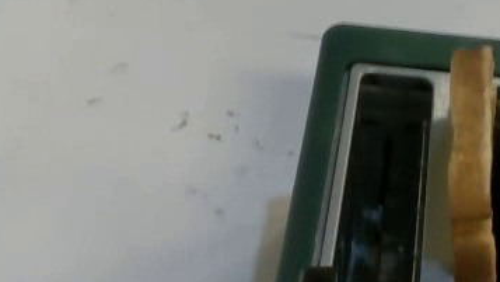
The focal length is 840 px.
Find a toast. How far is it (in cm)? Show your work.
Position in the image: (474, 94)
Endpoints: (448, 185), (489, 185)
Size in the image = 489 - 448 = 41 px
Physical size ≈ 1.5 cm
Distance = focal length * physical size / size in the image = 840 * 1.5 / 41 = 30.7 cm
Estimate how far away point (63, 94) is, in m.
0.60
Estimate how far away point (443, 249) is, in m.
0.34
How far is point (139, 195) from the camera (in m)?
0.54
